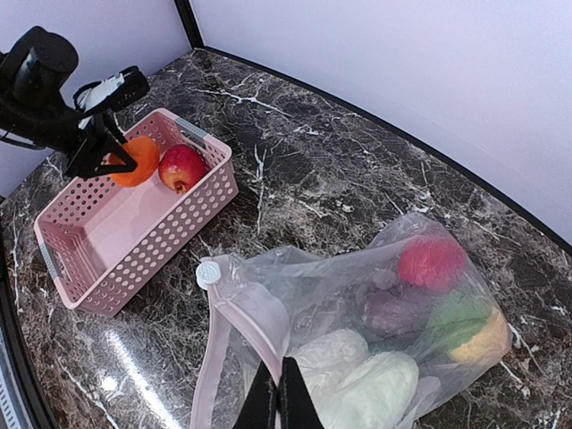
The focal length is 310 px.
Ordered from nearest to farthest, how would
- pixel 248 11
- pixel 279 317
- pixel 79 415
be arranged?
pixel 279 317 < pixel 79 415 < pixel 248 11

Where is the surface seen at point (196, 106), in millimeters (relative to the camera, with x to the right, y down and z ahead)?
(-169, -225, 594)

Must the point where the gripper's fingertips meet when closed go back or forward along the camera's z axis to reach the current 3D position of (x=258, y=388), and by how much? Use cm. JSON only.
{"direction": "back", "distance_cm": 2.0}

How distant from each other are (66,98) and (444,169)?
2.776 ft

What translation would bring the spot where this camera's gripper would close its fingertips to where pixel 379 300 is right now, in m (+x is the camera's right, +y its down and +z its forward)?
(0.109, 0.040, 0.216)

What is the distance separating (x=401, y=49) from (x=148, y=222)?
1.536 ft

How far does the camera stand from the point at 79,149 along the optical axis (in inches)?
11.73

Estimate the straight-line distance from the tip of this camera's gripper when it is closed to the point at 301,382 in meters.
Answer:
0.020

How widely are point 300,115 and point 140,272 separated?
0.370 m

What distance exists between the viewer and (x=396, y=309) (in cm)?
30.3

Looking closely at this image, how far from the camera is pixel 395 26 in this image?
0.363 m

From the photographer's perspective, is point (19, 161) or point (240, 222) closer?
point (240, 222)

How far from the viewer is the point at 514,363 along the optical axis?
0.262 metres

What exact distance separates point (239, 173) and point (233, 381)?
0.301m

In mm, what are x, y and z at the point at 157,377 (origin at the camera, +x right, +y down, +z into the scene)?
(-149, 202, 325)

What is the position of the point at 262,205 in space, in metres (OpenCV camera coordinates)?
(-0.022, -0.014, 0.436)

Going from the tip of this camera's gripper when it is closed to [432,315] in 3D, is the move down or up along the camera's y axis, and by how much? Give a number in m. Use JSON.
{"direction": "down", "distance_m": 0.057}

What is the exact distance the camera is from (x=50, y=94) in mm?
236

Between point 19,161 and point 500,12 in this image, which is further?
point 19,161

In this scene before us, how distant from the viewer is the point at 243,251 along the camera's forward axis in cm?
40.1

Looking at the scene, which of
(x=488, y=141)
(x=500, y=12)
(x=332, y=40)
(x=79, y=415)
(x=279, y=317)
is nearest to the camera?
(x=279, y=317)

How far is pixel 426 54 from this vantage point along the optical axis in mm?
359

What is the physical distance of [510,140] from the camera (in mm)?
336

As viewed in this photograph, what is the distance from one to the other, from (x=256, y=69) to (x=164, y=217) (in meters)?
0.450

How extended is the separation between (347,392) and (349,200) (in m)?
0.261

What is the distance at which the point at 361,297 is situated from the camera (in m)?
0.310

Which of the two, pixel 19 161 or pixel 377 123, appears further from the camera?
pixel 19 161
